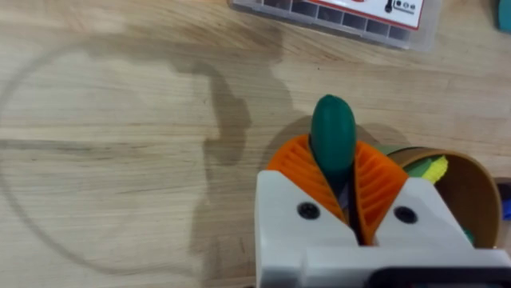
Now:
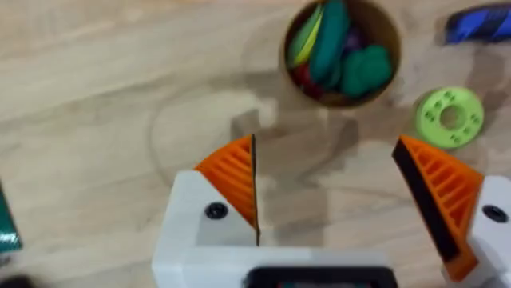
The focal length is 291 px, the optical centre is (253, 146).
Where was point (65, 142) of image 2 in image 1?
out of view
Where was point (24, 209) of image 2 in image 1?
out of view
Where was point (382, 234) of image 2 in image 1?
out of view
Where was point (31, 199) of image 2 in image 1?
out of view
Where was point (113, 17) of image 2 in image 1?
out of view
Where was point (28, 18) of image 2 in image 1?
out of view
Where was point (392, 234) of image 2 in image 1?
out of view
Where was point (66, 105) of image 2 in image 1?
out of view
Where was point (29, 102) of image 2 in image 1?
out of view
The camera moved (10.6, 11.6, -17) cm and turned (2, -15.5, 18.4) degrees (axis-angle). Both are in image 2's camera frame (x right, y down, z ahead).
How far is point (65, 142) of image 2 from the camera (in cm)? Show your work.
Match in image 1: out of view, so can't triangulate
Estimated depth ≈ 41.3 cm
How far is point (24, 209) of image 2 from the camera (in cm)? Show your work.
Match in image 1: out of view, so can't triangulate
Estimated depth ≈ 41.8 cm
